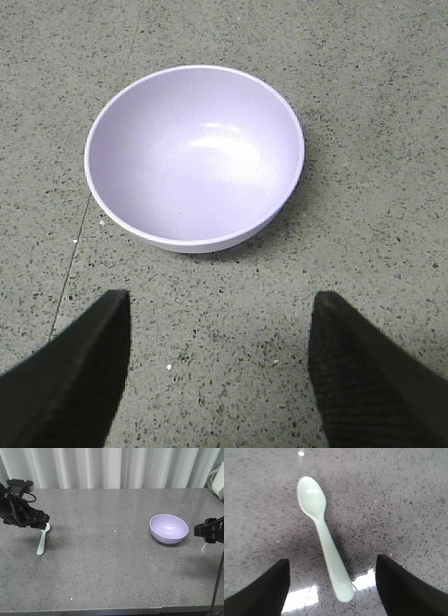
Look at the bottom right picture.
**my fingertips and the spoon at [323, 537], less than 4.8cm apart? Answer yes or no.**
No.

